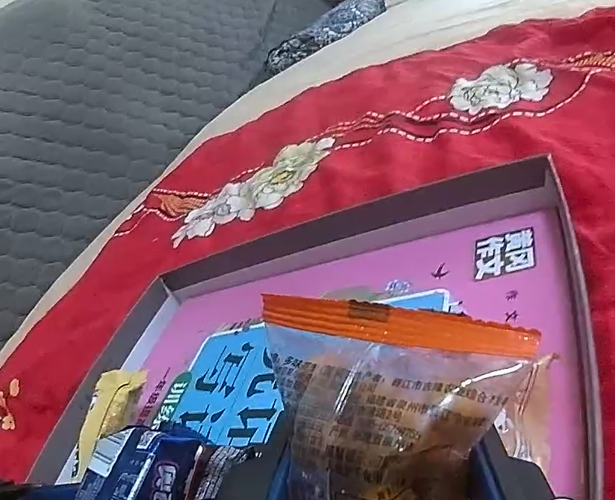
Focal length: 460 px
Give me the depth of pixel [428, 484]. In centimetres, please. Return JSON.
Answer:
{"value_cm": 7.8}
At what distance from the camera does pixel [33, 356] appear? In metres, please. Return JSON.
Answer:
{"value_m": 0.445}
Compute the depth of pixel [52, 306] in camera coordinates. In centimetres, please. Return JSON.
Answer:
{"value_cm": 56.1}
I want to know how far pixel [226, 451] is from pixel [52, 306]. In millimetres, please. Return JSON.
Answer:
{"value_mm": 497}
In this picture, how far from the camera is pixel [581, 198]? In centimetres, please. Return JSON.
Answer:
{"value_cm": 20.5}
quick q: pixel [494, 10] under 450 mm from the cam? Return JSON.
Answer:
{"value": false}
